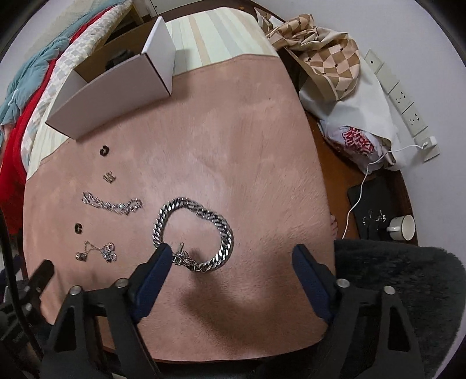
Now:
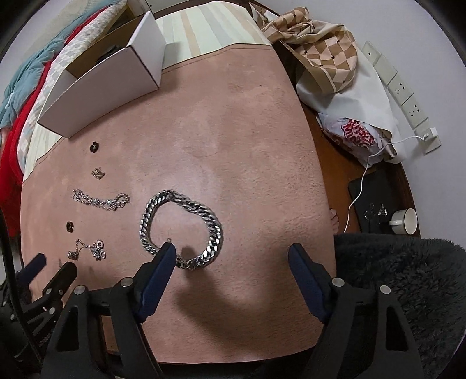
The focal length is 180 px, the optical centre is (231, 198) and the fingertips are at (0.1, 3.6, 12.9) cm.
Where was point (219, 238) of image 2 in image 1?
[230, 243]
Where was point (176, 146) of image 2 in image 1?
[188, 155]
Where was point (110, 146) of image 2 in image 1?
[121, 151]
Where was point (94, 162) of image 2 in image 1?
[104, 166]
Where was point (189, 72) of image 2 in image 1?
[199, 81]
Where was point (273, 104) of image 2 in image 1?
[280, 117]
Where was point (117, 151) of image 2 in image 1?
[128, 156]
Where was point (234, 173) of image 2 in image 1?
[244, 183]
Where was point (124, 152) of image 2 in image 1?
[136, 158]
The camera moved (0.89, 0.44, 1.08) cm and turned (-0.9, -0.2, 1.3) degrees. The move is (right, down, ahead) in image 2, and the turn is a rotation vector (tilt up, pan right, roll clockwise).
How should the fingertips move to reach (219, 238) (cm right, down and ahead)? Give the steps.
Same point in image 1: (230, 243)
Lens distortion: small
Corrected for the turn = (230, 243) rotated by (0.9, 0.2, -1.3) degrees = (232, 240)
Disparity in x = 232 - 219 = 13 px
Pixels from centre = 232 - 231 = 1 px
Depth = (focal length × move right - pixels from centre × move ahead) / disparity = (180 × 0.89 - 1 × 1.08) / 13 = (160.2 - 1.08) / 13 = 159.12 / 13 = 12.2 cm
Right of the camera = (x - centre x) × depth / focal length = (219 - 231) × 12.2 / 180 = -0.8 cm
Down from the camera = (y - centre y) × depth / focal length = (238 - 198) × 12.2 / 180 = 2.7 cm
From the fingertips = (right, down, depth) - fingertips = (-0.8, 2.7, 12.2) - (0.1, 3.6, 12.9) = (-0.9, -0.9, -0.7) cm
Would the fingertips close on that exact spot? maybe
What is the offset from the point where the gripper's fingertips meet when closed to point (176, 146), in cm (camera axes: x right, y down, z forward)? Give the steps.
Same point in image 1: (188, 155)
Lens distortion: too large to triangulate
Depth ≈ 14.9 cm
Right of the camera ≈ -4.9 cm
Down from the camera ≈ -4.6 cm
From the fingertips = (right, down, depth) - fingertips = (-4.9, -4.6, 14.9) - (0.1, 3.6, 12.9) = (-5.0, -8.2, 2.0) cm
Would the fingertips close on that exact spot? no
